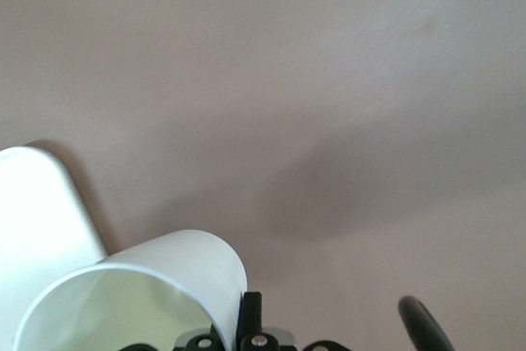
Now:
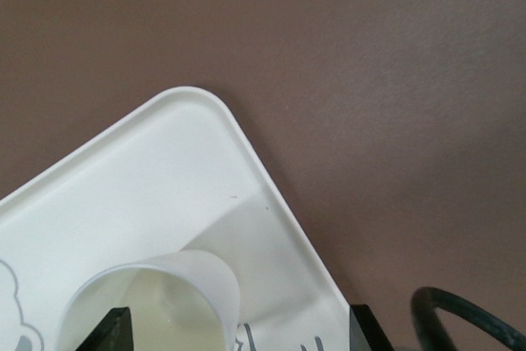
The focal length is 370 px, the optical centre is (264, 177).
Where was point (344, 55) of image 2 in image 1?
[164, 142]
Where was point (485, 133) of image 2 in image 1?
[262, 227]
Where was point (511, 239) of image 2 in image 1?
[265, 304]
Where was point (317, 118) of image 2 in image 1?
[138, 187]
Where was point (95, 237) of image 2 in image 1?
out of view
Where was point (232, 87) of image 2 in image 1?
[73, 147]
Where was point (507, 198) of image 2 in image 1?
[268, 276]
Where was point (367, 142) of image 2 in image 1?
[173, 214]
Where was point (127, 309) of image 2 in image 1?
on the gripper
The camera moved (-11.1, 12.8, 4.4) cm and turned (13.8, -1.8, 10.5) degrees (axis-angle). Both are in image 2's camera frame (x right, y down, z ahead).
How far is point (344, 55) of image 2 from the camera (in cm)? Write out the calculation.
Same point in image 1: (164, 142)
Lens distortion: small
Without the rotation = (164, 142) rotated by (-13.8, 1.8, -10.5) degrees = (179, 249)
Disparity in y = 249 − 55 = 194 px
Pixels from centre = 249 − 177 = 72 px
Depth = (focal length × move down − pixels from centre × move ahead) / disparity = (370 × 12.8 − 72 × 4.4) / 194 = (4736 − 316.8) / 194 = 4419.2 / 194 = 22.8 cm
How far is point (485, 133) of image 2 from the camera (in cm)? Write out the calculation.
Same point in image 1: (262, 227)
Lens distortion: small
Without the rotation = (262, 227) rotated by (-13.8, 1.8, -10.5) degrees = (292, 321)
Disparity in x = 292 − 485 = -193 px
Pixels from centre = 292 − 264 = 28 px
Depth = (focal length × move right − pixels from centre × move ahead) / disparity = (370 × (-11.1) − 28 × 4.4) / (-193) = (-4107 − 123.2) / (-193) = -4230.2 / (-193) = 21.9 cm
